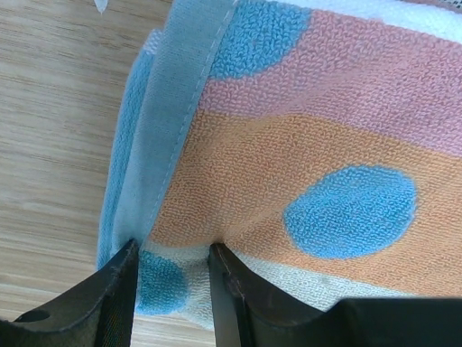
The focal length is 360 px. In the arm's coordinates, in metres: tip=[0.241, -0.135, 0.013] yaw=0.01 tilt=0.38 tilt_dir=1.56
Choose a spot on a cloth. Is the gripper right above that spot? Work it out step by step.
Cloth: pixel (294, 126)
Spot straight below the gripper: (176, 251)
Error right in the picture: about 0.039 m
Error up in the picture: about 0.056 m
Picture right, in the arm's axes = (cos(yaw), sin(yaw)) = (cos(0.01), sin(0.01)) = (1.000, 0.010)
Picture up, in the arm's axes = (-sin(yaw), cos(yaw)) = (-0.010, 1.000)
Move = error right * picture right + error up * picture up = 0.039 * (1.000, 0.010) + 0.056 * (-0.010, 1.000) = (0.038, 0.056) m
Target = tip + move = (0.241, -0.135) + (0.038, 0.056) = (0.279, -0.079) m
Distance to move = sqrt(0.038^2 + 0.056^2) = 0.068 m
Lined up (within 0.02 m)? 0.068 >= 0.02, so no
